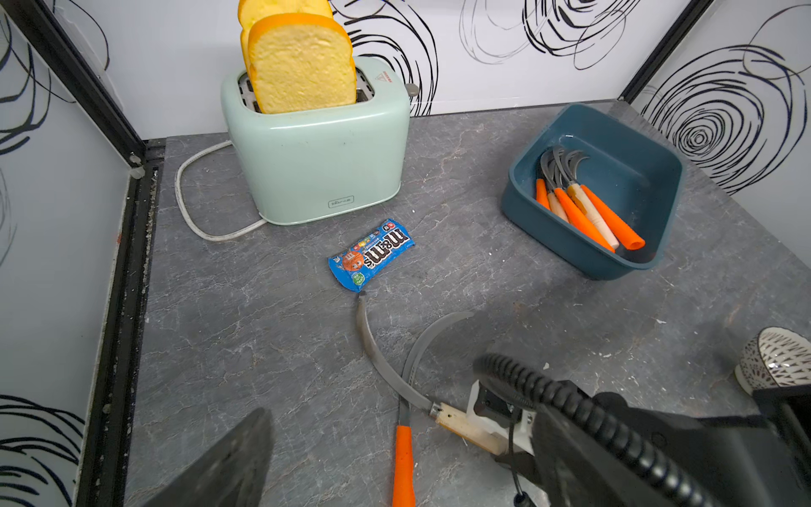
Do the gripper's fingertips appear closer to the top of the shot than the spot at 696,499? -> Yes.
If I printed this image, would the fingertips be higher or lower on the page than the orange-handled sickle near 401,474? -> The fingertips are higher in the image.
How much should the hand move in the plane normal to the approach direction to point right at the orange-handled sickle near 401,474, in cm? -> You'd move 0.1 cm left and 22.7 cm down.
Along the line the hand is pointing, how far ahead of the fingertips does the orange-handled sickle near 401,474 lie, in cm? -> Looks like 10.1 cm.
